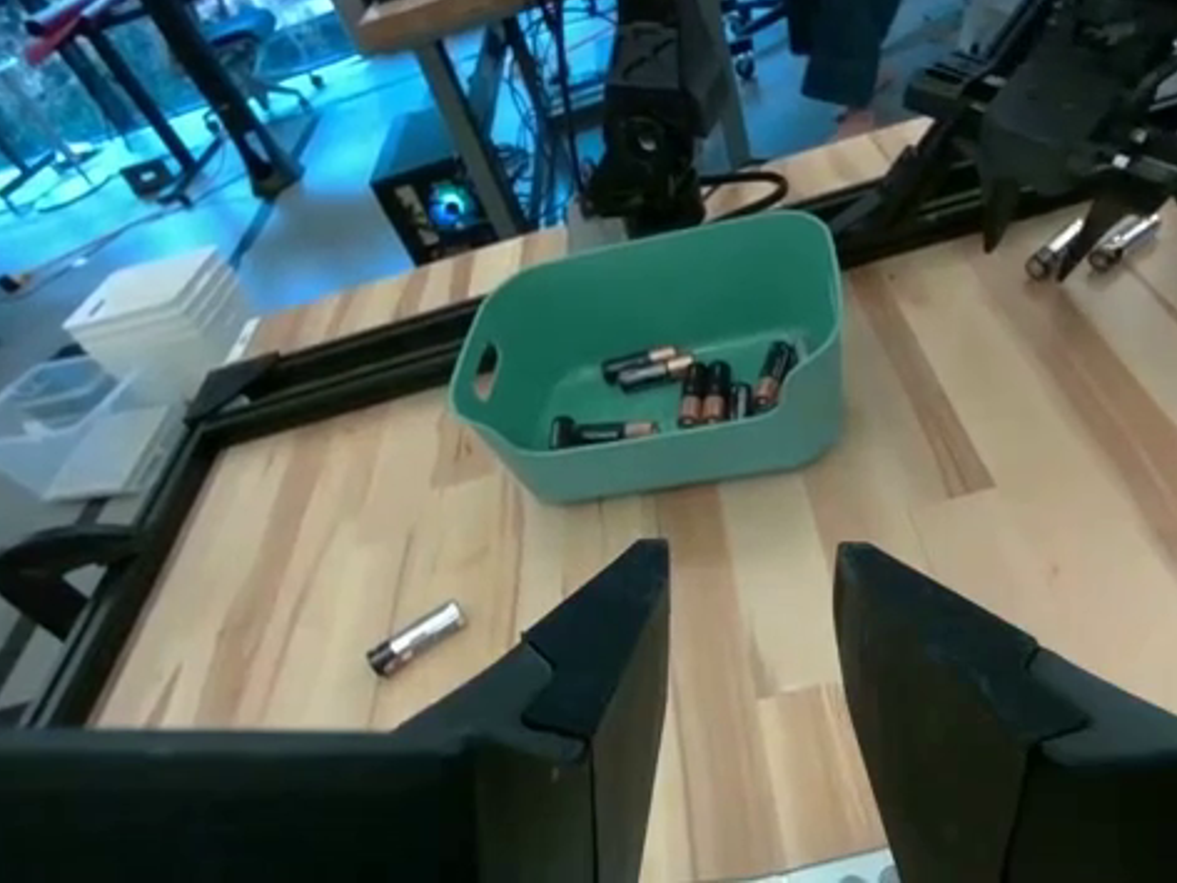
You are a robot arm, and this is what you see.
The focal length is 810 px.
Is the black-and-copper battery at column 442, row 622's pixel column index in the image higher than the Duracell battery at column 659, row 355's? no
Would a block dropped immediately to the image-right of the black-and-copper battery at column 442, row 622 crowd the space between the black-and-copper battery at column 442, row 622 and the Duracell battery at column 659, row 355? yes
